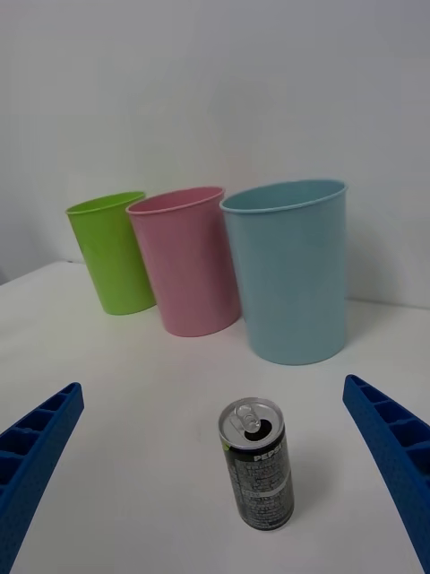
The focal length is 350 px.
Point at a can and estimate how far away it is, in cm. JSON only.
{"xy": [256, 462], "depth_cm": 26.2}
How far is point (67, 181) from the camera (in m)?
0.924
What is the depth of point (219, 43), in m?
0.548
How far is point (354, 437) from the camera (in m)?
0.364
